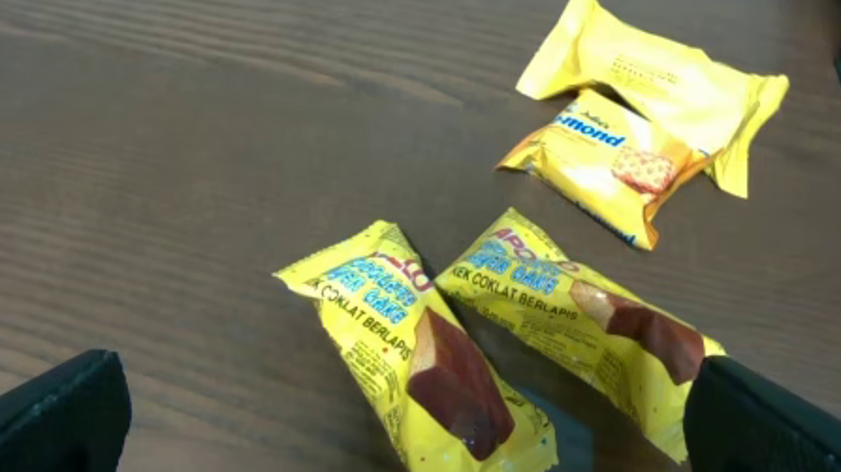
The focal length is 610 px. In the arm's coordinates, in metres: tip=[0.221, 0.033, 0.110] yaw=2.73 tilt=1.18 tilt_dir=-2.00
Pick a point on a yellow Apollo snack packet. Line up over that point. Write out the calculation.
Yellow Apollo snack packet: at (710, 102)
Spot straight below the gripper: below the picture
Offset right in the picture ≈ 0.145 m
Offset up in the picture ≈ 0.171 m
Picture right, in the arm's axes = (cos(yaw), sin(yaw)) = (cos(2.73), sin(2.73)) = (-0.916, 0.400)
Picture up, in the arm's axes = (-sin(yaw), cos(yaw)) = (-0.400, -0.916)
Move = offset right * picture right + offset up * picture up = 0.145 * (-0.916, 0.400) + 0.171 * (-0.400, -0.916) = (-0.201, -0.099) m
New position = tip + move = (0.221, 0.033) + (-0.201, -0.099) = (0.020, -0.066) m
Length of the move = sqrt((-0.201)^2 + (-0.099)^2) = 0.224 m
Already lined up (within 0.02 m)? 0.224 >= 0.02, so no
